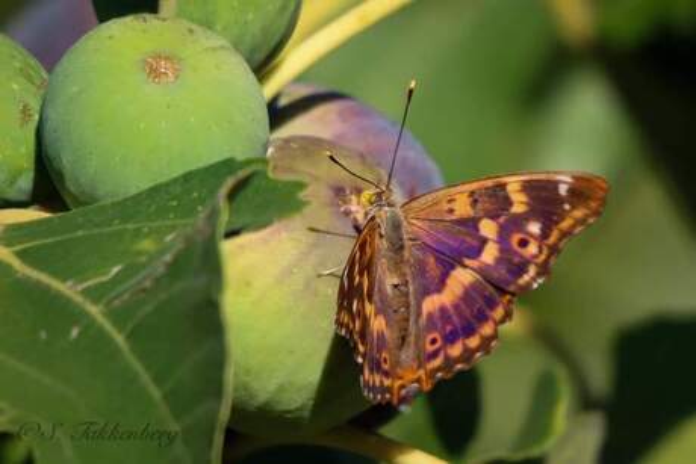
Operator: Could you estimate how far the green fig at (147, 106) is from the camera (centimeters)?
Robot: I'd estimate 32.9 centimeters.
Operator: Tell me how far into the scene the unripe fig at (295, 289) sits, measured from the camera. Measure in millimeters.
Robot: About 337 millimeters from the camera.
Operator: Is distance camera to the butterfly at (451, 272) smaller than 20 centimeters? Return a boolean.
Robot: False
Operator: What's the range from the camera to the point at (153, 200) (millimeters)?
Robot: 321 millimeters.
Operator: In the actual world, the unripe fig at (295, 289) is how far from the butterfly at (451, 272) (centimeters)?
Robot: They're about 3.5 centimeters apart.
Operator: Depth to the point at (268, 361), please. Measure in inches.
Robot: Looks like 13.2 inches.
